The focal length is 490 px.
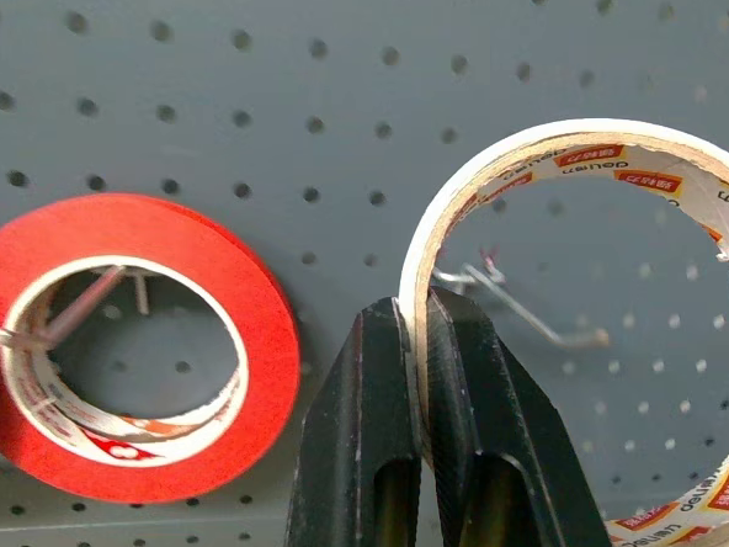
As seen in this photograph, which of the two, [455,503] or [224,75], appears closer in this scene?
[455,503]

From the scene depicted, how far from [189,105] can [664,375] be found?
225 millimetres

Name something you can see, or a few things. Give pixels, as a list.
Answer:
- tape (592, 336)
- bare hook (537, 323)

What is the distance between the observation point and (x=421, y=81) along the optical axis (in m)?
0.167

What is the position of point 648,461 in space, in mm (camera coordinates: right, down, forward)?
(138, 92, 231)

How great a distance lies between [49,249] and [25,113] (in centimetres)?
4.7

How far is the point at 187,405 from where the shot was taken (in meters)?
0.187

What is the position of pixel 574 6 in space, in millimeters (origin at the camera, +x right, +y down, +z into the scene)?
(73, -92, 167)

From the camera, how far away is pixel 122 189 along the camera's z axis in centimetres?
16.5

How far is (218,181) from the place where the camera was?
0.167 m

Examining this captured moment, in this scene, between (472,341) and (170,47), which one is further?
(170,47)

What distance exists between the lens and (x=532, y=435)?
0.062 metres

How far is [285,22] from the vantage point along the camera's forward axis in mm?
156

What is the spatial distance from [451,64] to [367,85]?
30 millimetres

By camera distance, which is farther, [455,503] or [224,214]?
[224,214]

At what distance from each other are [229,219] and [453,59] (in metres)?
0.095

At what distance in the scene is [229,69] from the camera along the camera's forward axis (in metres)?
0.159

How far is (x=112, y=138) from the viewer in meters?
0.161
